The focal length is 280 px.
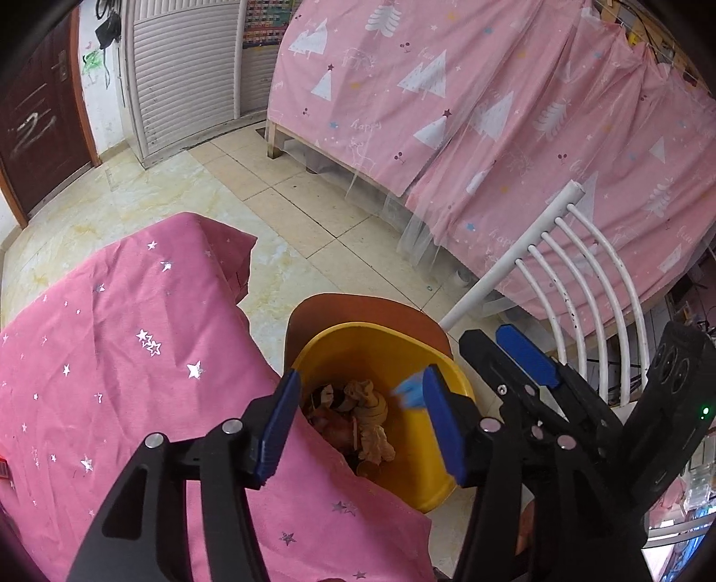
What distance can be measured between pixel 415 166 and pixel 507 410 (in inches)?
41.73

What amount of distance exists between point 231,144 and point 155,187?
59.5 centimetres

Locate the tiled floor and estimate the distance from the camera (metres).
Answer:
(313, 215), 1.286 metres

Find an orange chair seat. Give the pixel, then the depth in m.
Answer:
[358, 308], 0.602 m

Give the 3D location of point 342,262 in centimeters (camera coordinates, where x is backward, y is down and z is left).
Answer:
(-118.5, -18.5, 7.7)

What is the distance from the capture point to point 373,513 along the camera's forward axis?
0.152 metres

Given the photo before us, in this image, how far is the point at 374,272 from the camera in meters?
1.198

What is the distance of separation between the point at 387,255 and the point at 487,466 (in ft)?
4.062

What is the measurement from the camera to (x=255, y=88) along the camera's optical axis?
56.60 inches

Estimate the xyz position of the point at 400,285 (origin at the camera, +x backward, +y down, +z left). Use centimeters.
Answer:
(-119.7, -8.5, -17.7)

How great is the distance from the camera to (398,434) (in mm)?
442

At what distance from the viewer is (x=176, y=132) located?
122.1 cm

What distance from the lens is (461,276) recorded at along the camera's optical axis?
3.950 feet

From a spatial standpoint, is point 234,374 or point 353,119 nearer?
point 234,374

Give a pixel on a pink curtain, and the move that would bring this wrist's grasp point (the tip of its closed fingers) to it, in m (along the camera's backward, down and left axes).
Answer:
[492, 112], offset (-0.585, -0.722, -0.472)

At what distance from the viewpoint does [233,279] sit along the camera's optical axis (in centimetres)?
34.5

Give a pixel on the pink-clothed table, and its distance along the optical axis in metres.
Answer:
(134,358), 0.145 metres

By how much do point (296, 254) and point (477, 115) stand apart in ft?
3.056

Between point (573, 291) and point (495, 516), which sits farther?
point (573, 291)

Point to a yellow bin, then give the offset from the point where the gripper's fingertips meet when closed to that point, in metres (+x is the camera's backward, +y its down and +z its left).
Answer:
(415,474), offset (-0.193, 0.200, -0.078)

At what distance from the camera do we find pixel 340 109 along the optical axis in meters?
0.988

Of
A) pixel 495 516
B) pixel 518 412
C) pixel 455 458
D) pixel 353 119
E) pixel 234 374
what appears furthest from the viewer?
pixel 353 119
